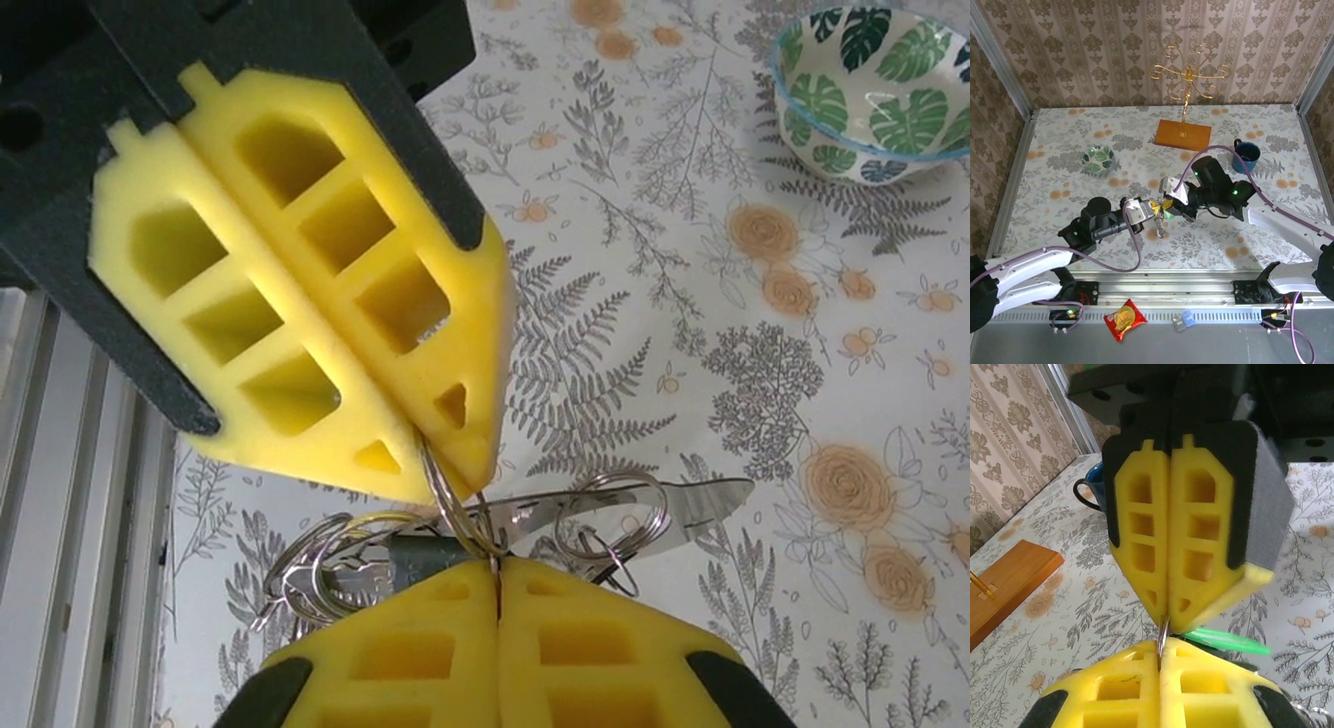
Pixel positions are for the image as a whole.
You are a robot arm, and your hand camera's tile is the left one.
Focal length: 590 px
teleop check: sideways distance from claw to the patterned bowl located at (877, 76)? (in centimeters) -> 23.9cm to the right
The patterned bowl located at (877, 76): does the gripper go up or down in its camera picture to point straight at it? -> up
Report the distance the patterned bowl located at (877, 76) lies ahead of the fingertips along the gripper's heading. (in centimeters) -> ~32.8cm
